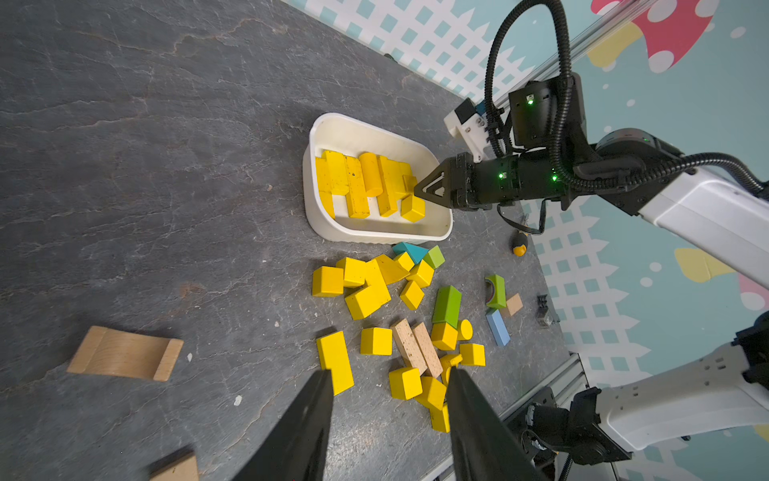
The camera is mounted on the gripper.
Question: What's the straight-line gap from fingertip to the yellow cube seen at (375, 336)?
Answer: Around 25.0 cm.

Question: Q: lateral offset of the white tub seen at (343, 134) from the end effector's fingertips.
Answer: Left by 6.5 cm.

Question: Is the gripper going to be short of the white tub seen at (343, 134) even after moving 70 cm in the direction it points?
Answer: No.

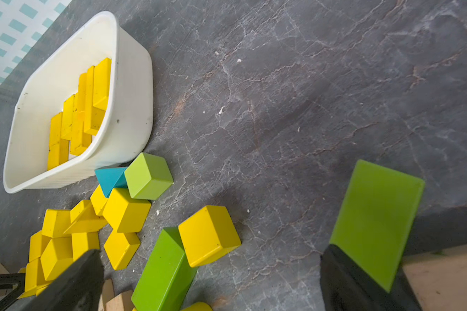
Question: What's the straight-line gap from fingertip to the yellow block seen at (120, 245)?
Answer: Around 17.3 cm.

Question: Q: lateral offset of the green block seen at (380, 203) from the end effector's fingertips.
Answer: Right by 8.5 cm.

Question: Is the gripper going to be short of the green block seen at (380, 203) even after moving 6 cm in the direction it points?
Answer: No.

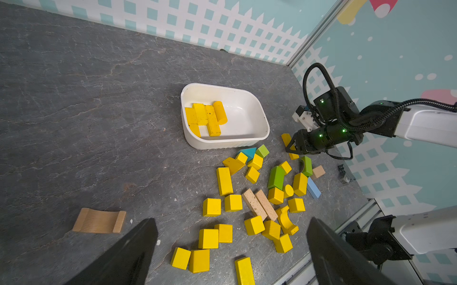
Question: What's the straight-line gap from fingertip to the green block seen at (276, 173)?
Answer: Around 37.6 cm.

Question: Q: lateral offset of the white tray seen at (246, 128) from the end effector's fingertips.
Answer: Right by 5.4 cm.

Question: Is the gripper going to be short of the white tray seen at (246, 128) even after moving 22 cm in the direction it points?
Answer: Yes.

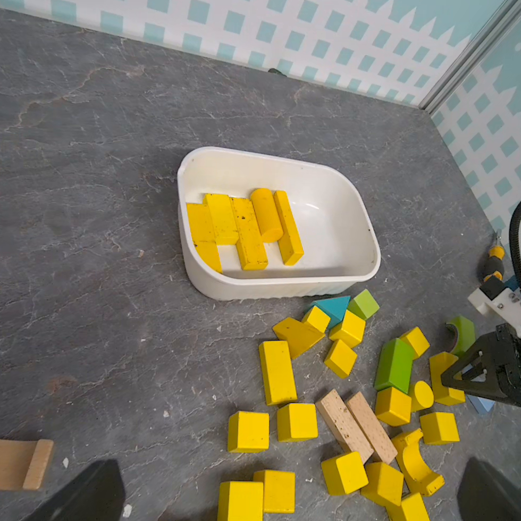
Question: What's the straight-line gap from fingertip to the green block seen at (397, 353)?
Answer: Around 37.5 cm.

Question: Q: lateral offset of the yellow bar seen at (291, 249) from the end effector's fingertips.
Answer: Right by 0.7 cm.

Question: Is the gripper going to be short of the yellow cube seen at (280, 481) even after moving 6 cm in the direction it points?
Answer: Yes.

